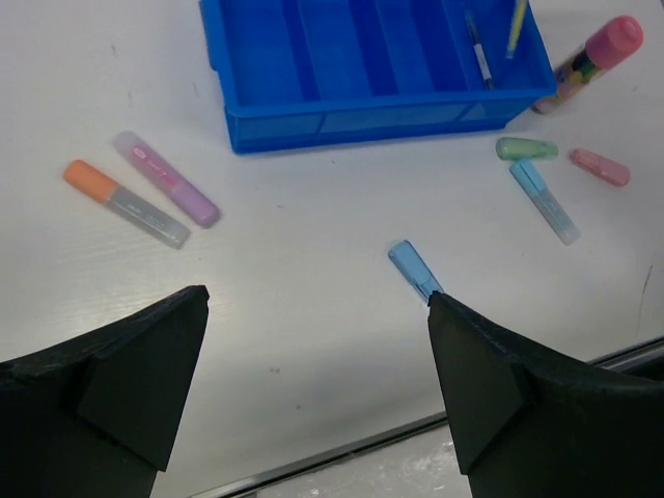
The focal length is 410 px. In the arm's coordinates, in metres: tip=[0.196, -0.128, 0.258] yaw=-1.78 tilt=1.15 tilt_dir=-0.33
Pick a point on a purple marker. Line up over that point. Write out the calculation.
Purple marker: pixel (141, 156)
Where the gripper would land: (257, 334)
Gap right in the image: about -0.117 m
Gap up in the image: about 0.158 m
Image right, in the arm's axes = (cos(yaw), sin(yaw)) = (cos(-1.78), sin(-1.78)) = (-0.208, -0.978)
Image up, in the arm's axes = (-sin(yaw), cos(yaw)) = (0.978, -0.208)
Move = gap right * image right + gap up * image up = -0.117 * (-0.208, -0.978) + 0.158 * (0.978, -0.208) = (0.179, 0.082) m
Target = tip + move = (0.196, -0.128) + (0.179, 0.082) = (0.375, -0.046) m
Length of the move = sqrt(0.179^2 + 0.082^2) = 0.197 m
Lined up to begin with (within 0.02 m)? 0.197 >= 0.02, so no
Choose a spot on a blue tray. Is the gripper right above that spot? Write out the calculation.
Blue tray: pixel (314, 72)
Where the gripper would land: (257, 334)
Gap right in the image: about 0.038 m
Gap up in the image: about 0.251 m
Image right, in the arm's axes = (cos(yaw), sin(yaw)) = (cos(-1.78), sin(-1.78)) = (-0.208, -0.978)
Image up, in the arm's axes = (-sin(yaw), cos(yaw)) = (0.978, -0.208)
Move = gap right * image right + gap up * image up = 0.038 * (-0.208, -0.978) + 0.251 * (0.978, -0.208) = (0.238, -0.089) m
Target = tip + move = (0.196, -0.128) + (0.238, -0.089) = (0.434, -0.217) m
Length of the move = sqrt(0.238^2 + (-0.089)^2) = 0.254 m
Lined up (within 0.02 m)? 0.254 >= 0.02, so no
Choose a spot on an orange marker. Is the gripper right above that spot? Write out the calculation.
Orange marker: pixel (81, 175)
Where the gripper would land: (257, 334)
Gap right in the image: about -0.163 m
Gap up in the image: about 0.132 m
Image right, in the arm's axes = (cos(yaw), sin(yaw)) = (cos(-1.78), sin(-1.78)) = (-0.208, -0.978)
Image up, in the arm's axes = (-sin(yaw), cos(yaw)) = (0.978, -0.208)
Move = gap right * image right + gap up * image up = -0.163 * (-0.208, -0.978) + 0.132 * (0.978, -0.208) = (0.163, 0.132) m
Target = tip + move = (0.196, -0.128) + (0.163, 0.132) = (0.359, 0.004) m
Length of the move = sqrt(0.163^2 + 0.132^2) = 0.210 m
Lined up (within 0.02 m)? 0.210 >= 0.02, so no
